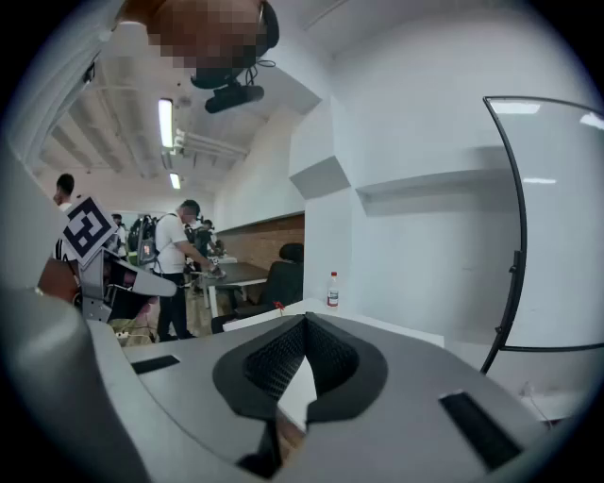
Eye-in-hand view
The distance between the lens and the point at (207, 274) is 4 ft.
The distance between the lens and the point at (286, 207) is 4 ft.
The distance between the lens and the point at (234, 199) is 8 ft.
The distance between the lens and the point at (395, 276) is 2 ft.
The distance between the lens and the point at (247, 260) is 8 ft.
